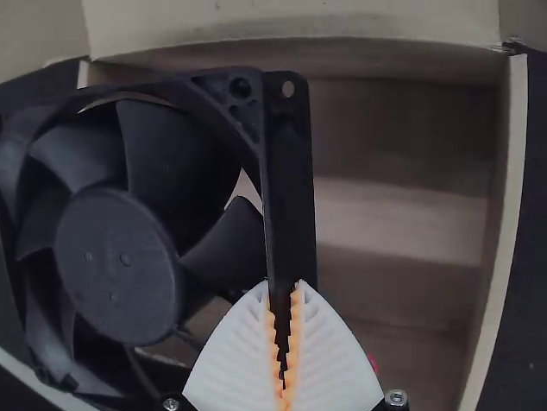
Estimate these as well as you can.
How much distance separates the camera from the spot at pixel (506, 331), in mm? Return JSON. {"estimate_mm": 210}
What's the range from the camera to the spot at pixel (295, 312), in mm? Return JSON. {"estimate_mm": 129}
Who is nearer to the camera, the spot at pixel (506, 276) or the spot at pixel (461, 99)? Return JSON. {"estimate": "spot at pixel (506, 276)"}
How far from the camera would you say the spot at pixel (375, 110) is, in mm? Return JSON. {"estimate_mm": 227}
Tell me how far into the scene the spot at pixel (198, 389) sits, measured from the camera. Answer in mm. Return JSON. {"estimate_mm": 106}
